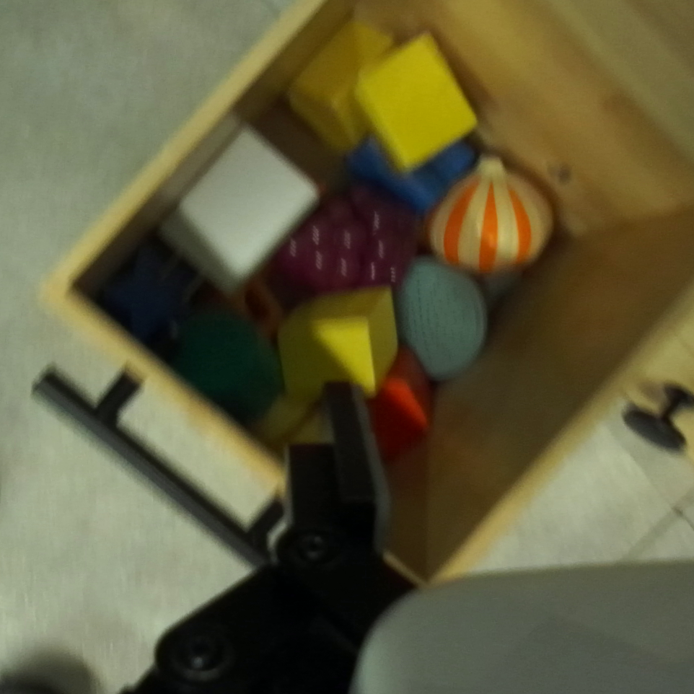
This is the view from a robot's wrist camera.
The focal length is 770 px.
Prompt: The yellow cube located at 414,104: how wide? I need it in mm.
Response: 37 millimetres.

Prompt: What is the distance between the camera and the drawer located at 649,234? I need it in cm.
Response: 29.3 centimetres.

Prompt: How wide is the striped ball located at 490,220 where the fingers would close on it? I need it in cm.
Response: 4.5 centimetres.

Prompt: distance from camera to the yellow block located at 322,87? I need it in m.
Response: 0.329 metres.

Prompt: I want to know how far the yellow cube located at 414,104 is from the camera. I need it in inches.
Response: 11.7 inches.

